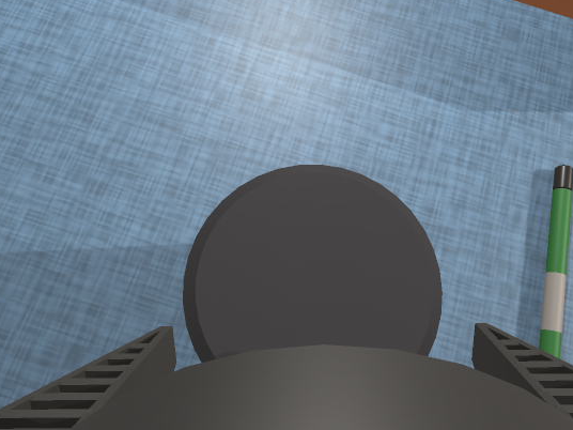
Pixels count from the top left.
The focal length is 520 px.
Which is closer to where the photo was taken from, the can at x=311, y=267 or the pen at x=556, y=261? can
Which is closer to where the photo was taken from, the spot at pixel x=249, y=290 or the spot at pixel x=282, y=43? spot at pixel x=249, y=290
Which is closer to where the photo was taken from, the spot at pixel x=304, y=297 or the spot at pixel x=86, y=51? spot at pixel x=304, y=297
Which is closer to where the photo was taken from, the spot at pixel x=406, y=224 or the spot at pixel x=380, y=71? spot at pixel x=406, y=224
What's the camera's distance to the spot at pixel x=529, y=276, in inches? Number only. 10.2
